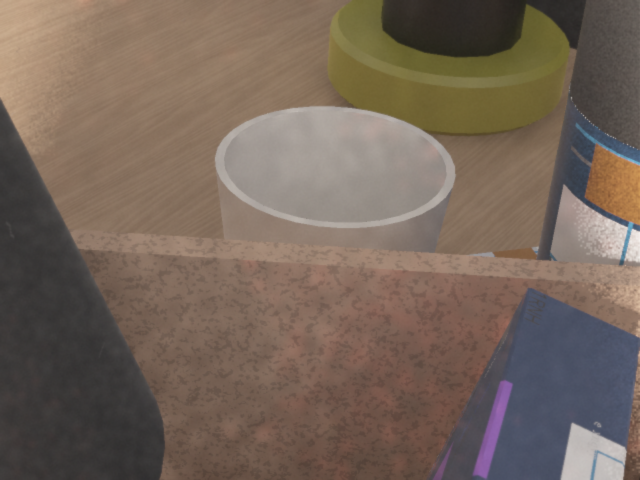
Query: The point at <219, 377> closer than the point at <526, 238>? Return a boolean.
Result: true
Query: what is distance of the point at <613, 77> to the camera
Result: That's 33 centimetres.
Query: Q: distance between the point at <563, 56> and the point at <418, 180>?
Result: I'd say 27 centimetres.
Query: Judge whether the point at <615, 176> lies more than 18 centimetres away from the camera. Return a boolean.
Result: true
